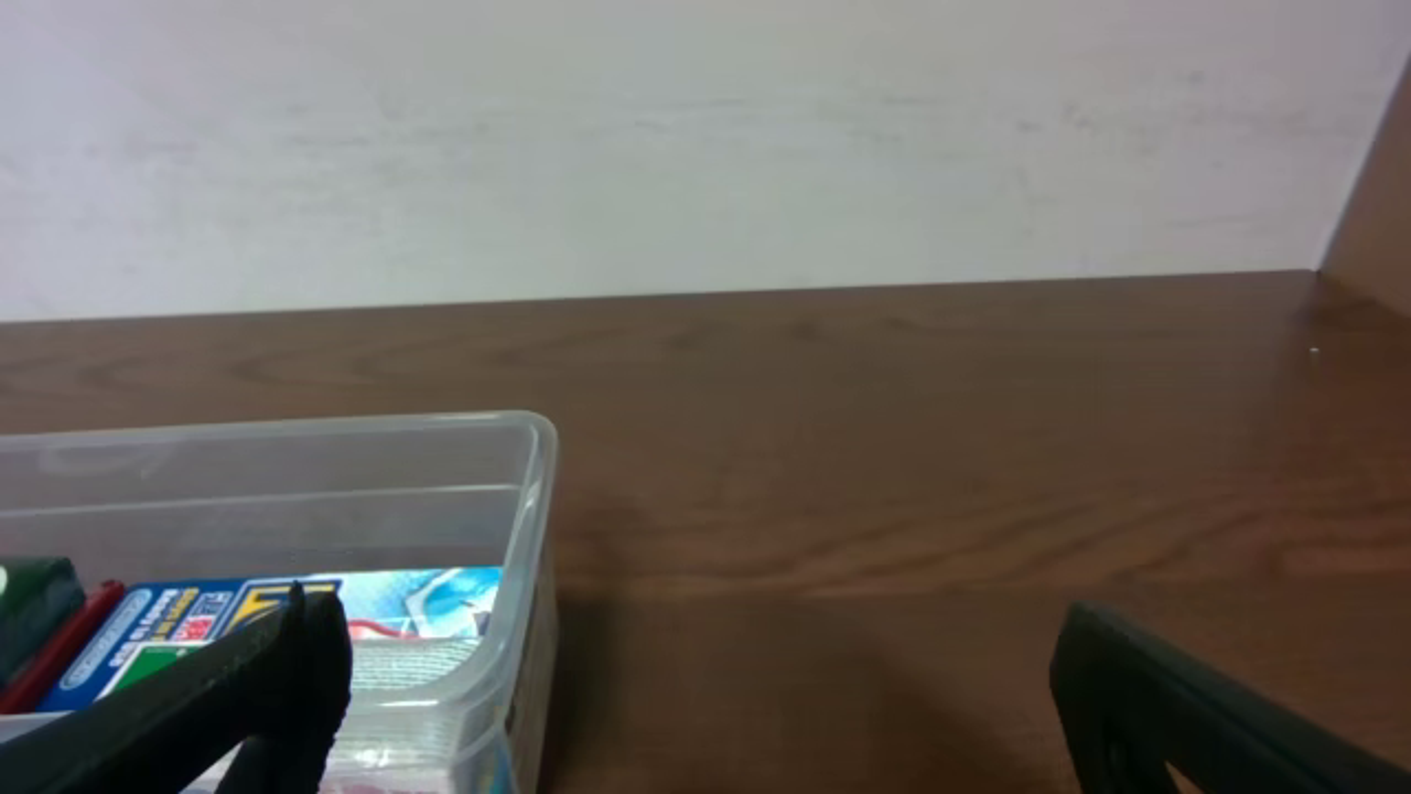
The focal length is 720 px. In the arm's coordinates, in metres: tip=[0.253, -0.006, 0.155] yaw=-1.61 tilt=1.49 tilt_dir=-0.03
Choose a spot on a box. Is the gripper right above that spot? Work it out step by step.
Box: at (261, 499)
Where the gripper would land: below the image
Offset right in the image ≈ -0.188 m
Offset up in the image ≈ 0.166 m
Image right, in the arm's axes = (cos(yaw), sin(yaw)) = (cos(-1.61), sin(-1.61)) = (-0.039, -0.999)
Image up, in the arm's axes = (-sin(yaw), cos(yaw)) = (0.999, -0.039)
Move = offset right × image right + offset up × image up = -0.188 × (-0.039, -0.999) + 0.166 × (0.999, -0.039) = (0.173, 0.181) m
Target = tip + move = (0.253, -0.006) + (0.173, 0.181) = (0.426, 0.175) m
Length of the move = √(0.173² + 0.181²) = 0.250 m
Lined up (within 0.02 m)? 0.250 ≥ 0.02, so no
